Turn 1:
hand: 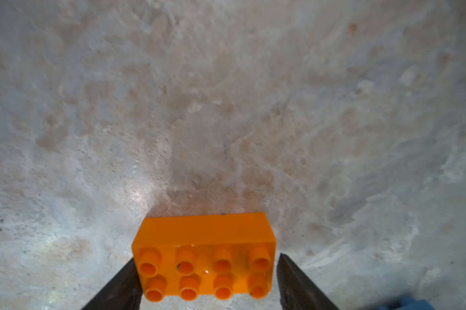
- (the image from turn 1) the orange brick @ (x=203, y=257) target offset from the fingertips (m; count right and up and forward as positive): -0.002, +0.017, -0.009
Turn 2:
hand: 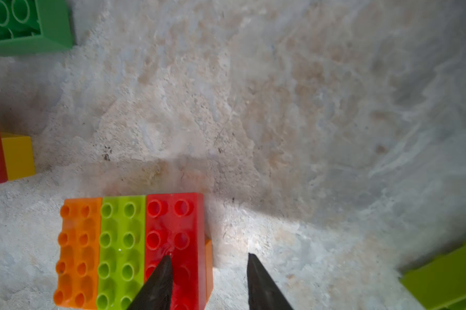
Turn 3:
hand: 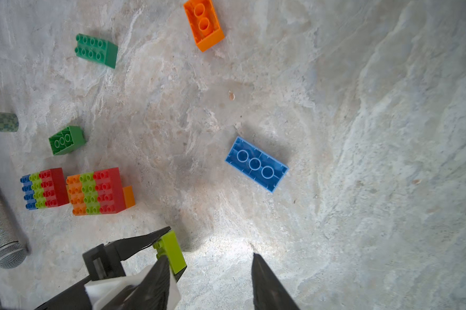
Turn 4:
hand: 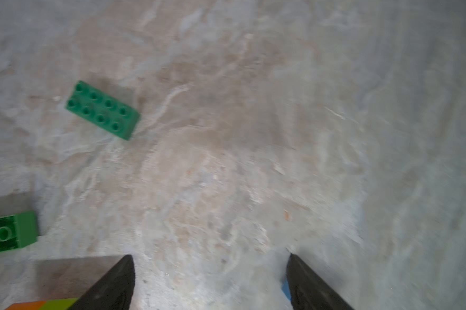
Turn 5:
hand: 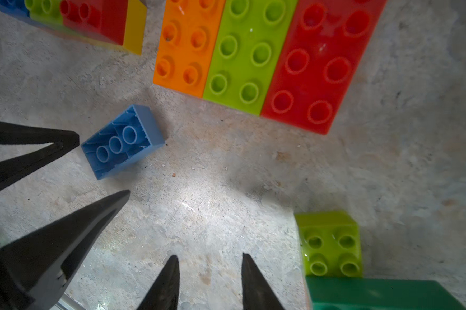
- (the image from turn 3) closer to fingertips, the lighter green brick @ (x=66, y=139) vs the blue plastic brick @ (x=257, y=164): blue plastic brick
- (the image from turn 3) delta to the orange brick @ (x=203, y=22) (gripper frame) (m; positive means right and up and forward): -0.007, +0.132, +0.196
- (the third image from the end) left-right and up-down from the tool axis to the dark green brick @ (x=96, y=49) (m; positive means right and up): -0.178, +0.109
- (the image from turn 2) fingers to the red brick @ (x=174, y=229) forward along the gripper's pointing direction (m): 0.012
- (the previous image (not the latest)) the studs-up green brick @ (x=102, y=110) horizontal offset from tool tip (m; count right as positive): -0.110
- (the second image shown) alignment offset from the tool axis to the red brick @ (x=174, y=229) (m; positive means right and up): -0.019, +0.010
